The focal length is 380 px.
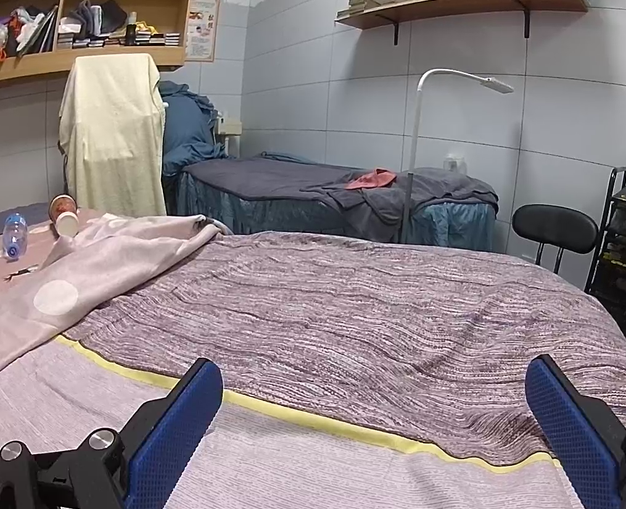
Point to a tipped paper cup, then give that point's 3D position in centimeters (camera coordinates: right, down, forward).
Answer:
(65,216), at (-63.1, -9.1, 80.5)

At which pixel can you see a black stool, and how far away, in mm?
(556, 224), 1004 mm

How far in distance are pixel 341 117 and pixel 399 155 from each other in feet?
1.61

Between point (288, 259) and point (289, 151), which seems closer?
point (288, 259)

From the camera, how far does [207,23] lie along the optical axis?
257.4cm

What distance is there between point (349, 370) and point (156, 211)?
1.43m

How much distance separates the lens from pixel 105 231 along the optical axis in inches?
29.76

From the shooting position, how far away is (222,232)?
860 millimetres

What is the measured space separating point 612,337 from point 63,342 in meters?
0.65

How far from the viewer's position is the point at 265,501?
0.19 metres

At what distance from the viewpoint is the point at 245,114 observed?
2.95 metres

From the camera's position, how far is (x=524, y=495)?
160 mm

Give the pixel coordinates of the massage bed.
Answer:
[349,308]

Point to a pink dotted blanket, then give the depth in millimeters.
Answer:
(65, 283), 465 millimeters

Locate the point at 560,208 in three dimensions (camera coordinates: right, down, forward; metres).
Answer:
(0.779, -0.148, 1.010)

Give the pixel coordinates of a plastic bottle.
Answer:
(14, 234)

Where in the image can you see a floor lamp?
(414, 135)

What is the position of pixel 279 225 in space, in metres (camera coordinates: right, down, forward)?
(-0.114, -0.098, 1.287)

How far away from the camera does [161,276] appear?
0.60 meters

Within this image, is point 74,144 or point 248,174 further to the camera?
point 248,174

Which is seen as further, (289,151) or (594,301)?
(289,151)

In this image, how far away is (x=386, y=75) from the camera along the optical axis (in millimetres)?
1713

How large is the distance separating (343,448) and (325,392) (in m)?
0.07
